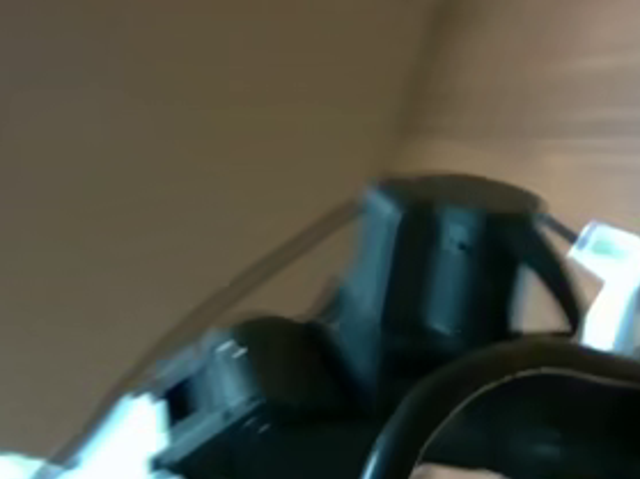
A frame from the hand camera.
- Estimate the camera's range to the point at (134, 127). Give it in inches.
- ~33.6 in
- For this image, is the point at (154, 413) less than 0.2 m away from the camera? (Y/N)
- N
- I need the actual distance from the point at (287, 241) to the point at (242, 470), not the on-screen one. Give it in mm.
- ~661 mm
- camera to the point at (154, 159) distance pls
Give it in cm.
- ~86.6 cm
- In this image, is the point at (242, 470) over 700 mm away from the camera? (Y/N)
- N
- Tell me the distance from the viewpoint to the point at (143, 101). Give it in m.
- ~0.851 m
